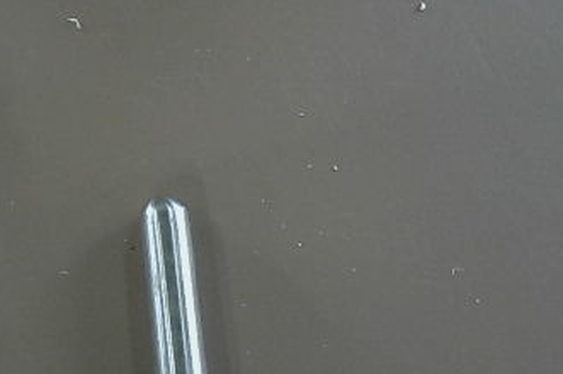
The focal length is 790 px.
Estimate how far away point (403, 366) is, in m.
0.37
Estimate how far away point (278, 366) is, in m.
0.36
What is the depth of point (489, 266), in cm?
37.9
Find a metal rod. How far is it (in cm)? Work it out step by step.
Location: (169, 255)
Edges: (155, 358), (203, 353)
Size in pixels = sqrt((203 - 155)^2 + (358 - 353)^2) = 48 px
Actual size ≈ 2.2 cm
Distance = focal length * actual size / size in pixels = 790 * 2.2 / 48 = 36.2 cm
